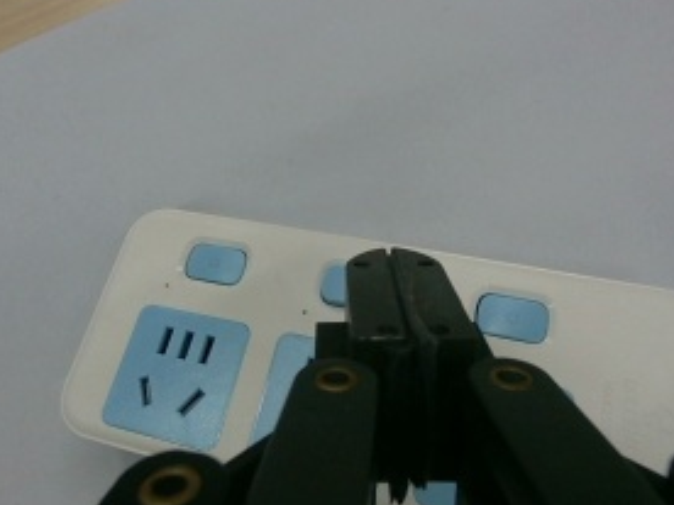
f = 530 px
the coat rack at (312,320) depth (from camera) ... No coat rack visible.
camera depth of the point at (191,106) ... 222 millimetres.
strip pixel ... (169,267)
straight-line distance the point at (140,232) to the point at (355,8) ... 140 millimetres.
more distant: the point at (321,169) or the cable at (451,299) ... Can't see any cable.
